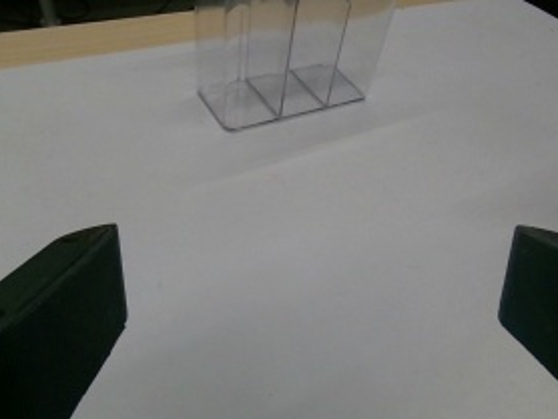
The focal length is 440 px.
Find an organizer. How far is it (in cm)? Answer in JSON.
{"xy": [286, 51], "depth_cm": 28.3}
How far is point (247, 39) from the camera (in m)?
0.26
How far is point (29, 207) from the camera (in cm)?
24.6
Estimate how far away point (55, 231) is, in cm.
23.8
